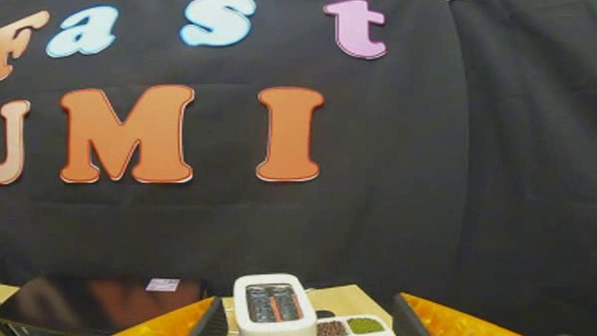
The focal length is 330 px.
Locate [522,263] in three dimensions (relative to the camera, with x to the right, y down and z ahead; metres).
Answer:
(0.679, 0.321, 0.774)

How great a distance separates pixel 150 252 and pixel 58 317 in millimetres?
429

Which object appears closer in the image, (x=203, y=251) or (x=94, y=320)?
(x=94, y=320)

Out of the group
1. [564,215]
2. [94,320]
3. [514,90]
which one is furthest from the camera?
[514,90]

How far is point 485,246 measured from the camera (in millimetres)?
912

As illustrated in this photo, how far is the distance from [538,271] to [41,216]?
4.692 feet

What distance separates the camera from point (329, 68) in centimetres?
85.5

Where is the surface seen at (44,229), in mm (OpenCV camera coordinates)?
(-704, 175, 679)

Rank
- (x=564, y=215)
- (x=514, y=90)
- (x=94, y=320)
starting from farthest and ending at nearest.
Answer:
(x=514, y=90), (x=564, y=215), (x=94, y=320)

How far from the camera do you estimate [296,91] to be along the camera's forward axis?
83.1 cm

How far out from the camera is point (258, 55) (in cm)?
80.6

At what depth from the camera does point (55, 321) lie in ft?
1.027

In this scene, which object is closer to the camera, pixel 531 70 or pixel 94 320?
pixel 94 320

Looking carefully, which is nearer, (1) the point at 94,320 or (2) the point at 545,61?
(1) the point at 94,320

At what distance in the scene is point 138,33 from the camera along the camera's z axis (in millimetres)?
727

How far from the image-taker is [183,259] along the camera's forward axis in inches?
30.58

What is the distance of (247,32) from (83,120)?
0.503 metres

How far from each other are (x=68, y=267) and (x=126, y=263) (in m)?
0.194

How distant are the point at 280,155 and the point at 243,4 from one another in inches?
19.68

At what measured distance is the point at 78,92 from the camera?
69.0 centimetres

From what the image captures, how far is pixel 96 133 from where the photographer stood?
2.325 feet

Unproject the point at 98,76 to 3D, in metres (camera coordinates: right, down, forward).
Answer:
(-0.524, -0.286, 0.706)

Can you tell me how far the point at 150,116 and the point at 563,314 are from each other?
4.251ft
